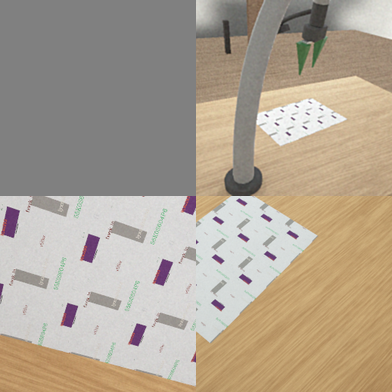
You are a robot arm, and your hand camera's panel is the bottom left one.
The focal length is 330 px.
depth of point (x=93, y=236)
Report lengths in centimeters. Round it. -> 29 cm
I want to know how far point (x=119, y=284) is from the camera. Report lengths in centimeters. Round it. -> 31 cm
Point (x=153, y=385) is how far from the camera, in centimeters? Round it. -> 35 cm
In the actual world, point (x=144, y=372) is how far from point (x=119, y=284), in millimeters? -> 103 mm
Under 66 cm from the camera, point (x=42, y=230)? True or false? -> true
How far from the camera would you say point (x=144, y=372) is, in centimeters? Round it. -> 35 cm
